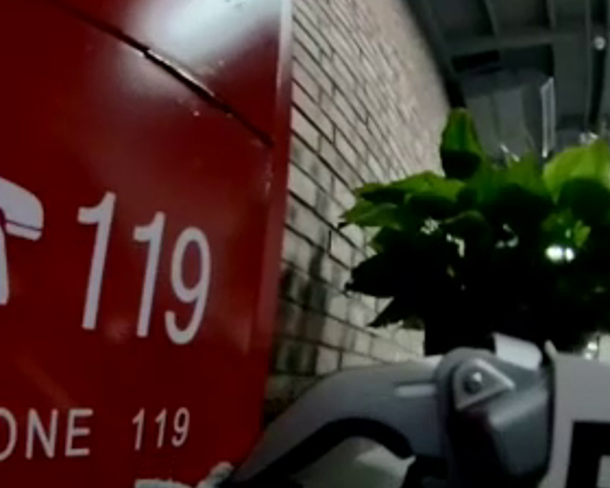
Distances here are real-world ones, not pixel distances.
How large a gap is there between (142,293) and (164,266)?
0.61 inches

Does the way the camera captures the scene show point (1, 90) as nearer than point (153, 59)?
Yes

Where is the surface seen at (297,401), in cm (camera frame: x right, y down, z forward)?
(0.0, 6.7, 13.7)

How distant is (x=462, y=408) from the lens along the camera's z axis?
11.0 centimetres

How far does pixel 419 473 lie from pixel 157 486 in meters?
0.107

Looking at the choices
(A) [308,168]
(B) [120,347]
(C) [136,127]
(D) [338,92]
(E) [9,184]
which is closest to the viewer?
(E) [9,184]

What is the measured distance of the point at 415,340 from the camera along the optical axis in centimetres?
129.2

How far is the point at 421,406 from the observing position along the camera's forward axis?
122 mm

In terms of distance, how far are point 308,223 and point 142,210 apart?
1.700 feet

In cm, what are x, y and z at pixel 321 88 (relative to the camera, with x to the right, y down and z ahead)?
(4.9, -33.2, 75.7)

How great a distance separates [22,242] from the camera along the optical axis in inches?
3.07

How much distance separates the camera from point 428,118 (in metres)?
1.809

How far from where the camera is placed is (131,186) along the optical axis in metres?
0.118

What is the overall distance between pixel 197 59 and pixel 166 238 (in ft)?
0.313

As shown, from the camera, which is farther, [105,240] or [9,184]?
[105,240]

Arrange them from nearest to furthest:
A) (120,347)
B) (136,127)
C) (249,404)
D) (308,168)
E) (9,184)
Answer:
1. (9,184)
2. (120,347)
3. (136,127)
4. (249,404)
5. (308,168)

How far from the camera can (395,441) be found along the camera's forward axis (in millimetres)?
124

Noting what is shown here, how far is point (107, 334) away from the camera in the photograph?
9.9 cm

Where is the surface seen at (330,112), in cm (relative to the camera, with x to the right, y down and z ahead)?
(6.3, -28.3, 77.3)

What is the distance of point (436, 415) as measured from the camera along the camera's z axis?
0.119 metres

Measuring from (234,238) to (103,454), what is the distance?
4.60 inches

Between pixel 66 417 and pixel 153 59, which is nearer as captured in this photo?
pixel 66 417

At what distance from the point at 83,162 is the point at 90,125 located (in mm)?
15
